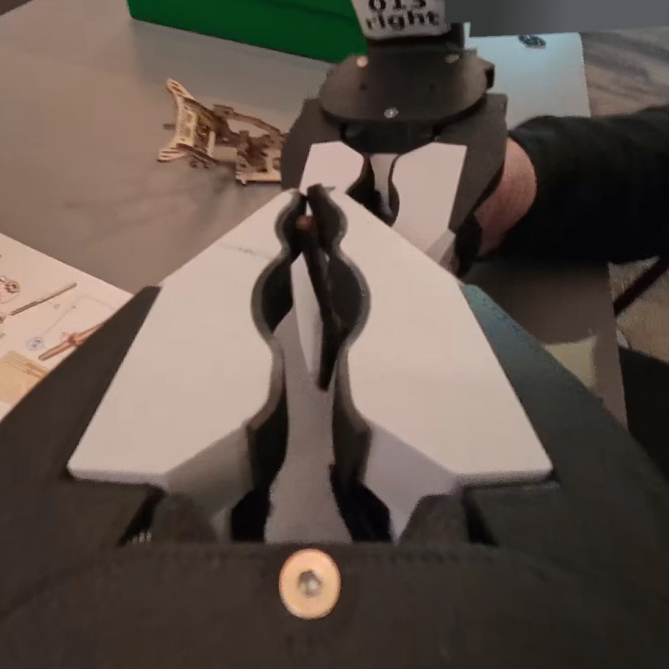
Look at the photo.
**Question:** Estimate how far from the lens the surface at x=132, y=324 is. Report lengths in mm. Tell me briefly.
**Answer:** Roughly 86 millimetres.

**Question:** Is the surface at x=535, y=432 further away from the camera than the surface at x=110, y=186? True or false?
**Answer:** false

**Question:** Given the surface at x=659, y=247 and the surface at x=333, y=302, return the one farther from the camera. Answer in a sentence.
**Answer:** The surface at x=659, y=247 is further away.

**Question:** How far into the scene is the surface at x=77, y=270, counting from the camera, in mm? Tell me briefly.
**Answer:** Maybe 281 millimetres.

